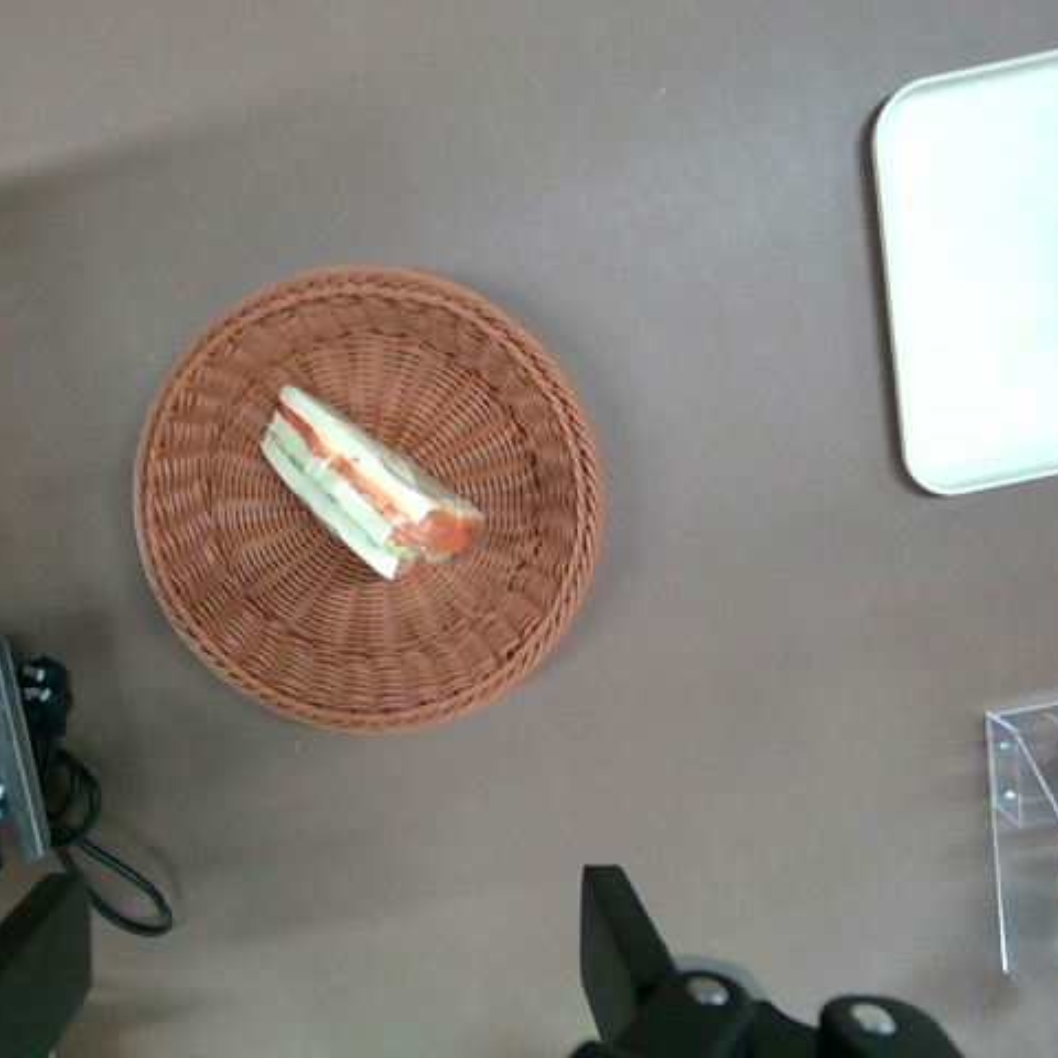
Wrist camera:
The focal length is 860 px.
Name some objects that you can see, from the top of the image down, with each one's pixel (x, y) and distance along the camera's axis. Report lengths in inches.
1. brown wicker basket: [433, 369], 22.0 in
2. sandwich: [391, 512], 18.6 in
3. small black object: [642, 1006], 4.2 in

